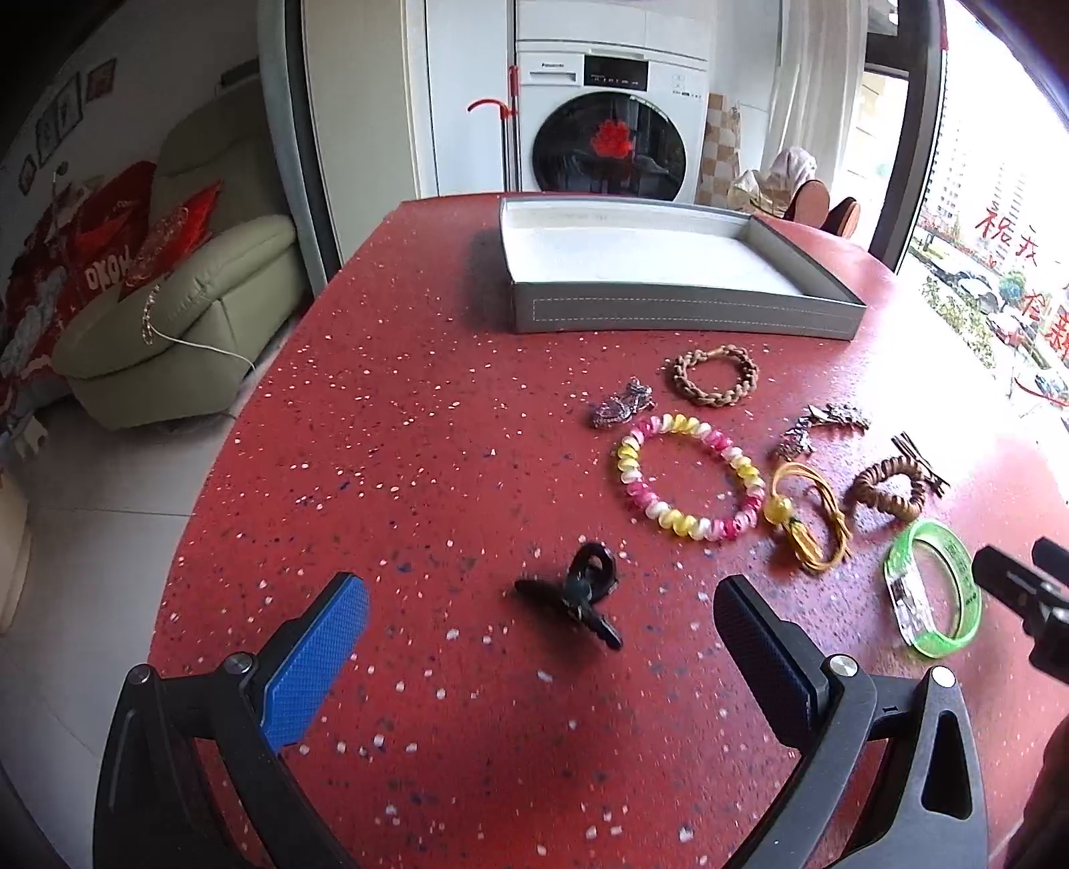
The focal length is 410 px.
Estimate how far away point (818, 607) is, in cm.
13.8
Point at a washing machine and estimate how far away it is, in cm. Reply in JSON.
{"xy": [610, 119], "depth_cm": 93.3}
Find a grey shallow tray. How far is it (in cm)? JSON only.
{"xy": [588, 261], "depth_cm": 32.6}
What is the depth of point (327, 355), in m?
0.253
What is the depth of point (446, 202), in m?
0.470
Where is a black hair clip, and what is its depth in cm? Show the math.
Position in the image: (592, 580)
Edges: (568, 615), (607, 550)
Apparent span = √((607 - 568)² + (615 - 550)²) = 76 px
True span ≈ 2.5 cm
Depth = focal length × true span / apparent span = 410 × 2.5 / 76 = 13.5 cm
